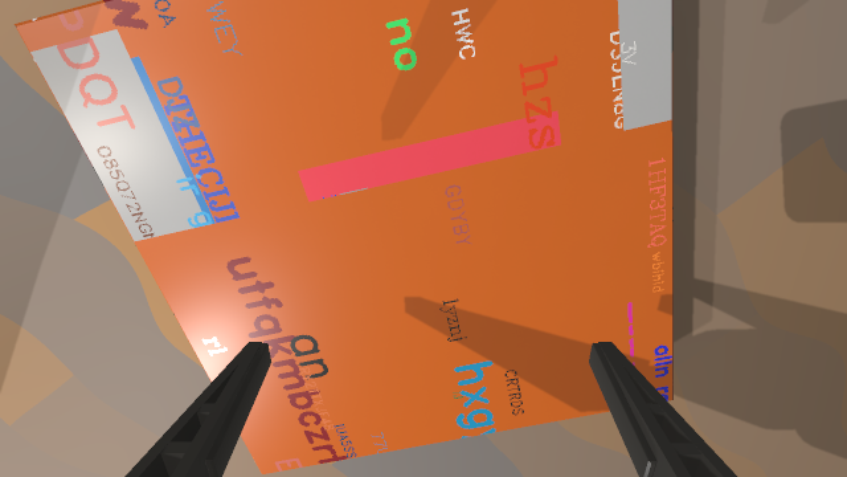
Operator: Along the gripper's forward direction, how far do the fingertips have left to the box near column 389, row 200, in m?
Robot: Approx. 0.048 meters
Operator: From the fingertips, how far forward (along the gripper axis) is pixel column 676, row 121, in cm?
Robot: Approx. 7.8 centimeters
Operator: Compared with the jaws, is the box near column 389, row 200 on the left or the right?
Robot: Left
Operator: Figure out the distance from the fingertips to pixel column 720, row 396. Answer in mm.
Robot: Approx. 187 millimeters
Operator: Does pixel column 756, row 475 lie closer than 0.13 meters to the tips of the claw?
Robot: No
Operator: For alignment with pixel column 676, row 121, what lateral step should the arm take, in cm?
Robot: Right by 9.1 centimeters
